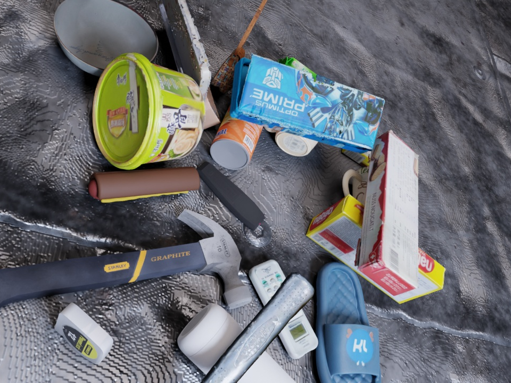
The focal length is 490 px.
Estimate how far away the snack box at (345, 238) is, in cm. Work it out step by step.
Edges: (323, 211), (433, 292)
Real size ≈ 21.2 cm
Size in the image = sqrt((433 - 323)^2 + (292 - 211)^2) = 137 px
Distance from the camera = focal length * real size / size in the image = 490 * 21.2 / 137 = 75.8 cm
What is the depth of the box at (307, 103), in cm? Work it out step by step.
Edges: (233, 83), (379, 124)
Real size ≈ 23.2 cm
Size in the image = sqrt((379 - 233)^2 + (124 - 83)^2) = 152 px
Distance from the camera = focal length * real size / size in the image = 490 * 23.2 / 152 = 74.8 cm
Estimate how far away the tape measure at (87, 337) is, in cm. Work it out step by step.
Edges: (60, 312), (106, 355)
Real size ≈ 6.6 cm
Size in the image = sqrt((106 - 60)^2 + (355 - 312)^2) = 63 px
Distance from the camera = focal length * real size / size in the image = 490 * 6.6 / 63 = 51.3 cm
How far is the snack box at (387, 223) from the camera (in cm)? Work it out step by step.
Edges: (390, 131), (390, 295)
Real size ≈ 24.2 cm
Size in the image = 295 - 131 = 164 px
Distance from the camera = focal length * real size / size in the image = 490 * 24.2 / 164 = 72.3 cm
